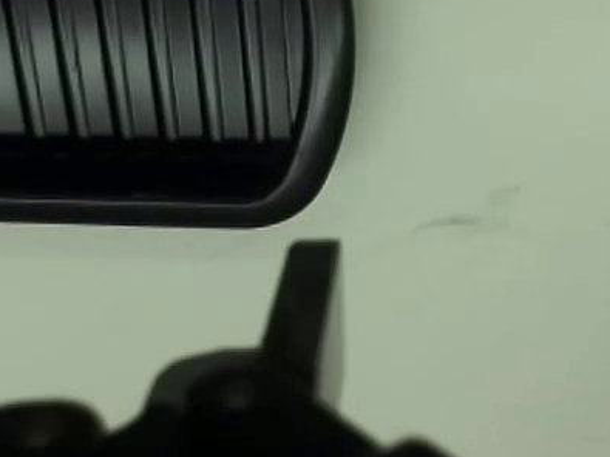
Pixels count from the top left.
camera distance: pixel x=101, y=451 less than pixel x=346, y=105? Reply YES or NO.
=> YES
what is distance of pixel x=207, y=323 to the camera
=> I'd say 18.8 inches.
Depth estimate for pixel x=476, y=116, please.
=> It's about 16.1 inches away.
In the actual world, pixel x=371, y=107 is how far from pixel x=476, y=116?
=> 1.5 inches or so.
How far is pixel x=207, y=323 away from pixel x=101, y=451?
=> Around 14.3 inches.
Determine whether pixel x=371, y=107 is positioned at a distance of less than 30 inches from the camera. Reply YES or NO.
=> YES
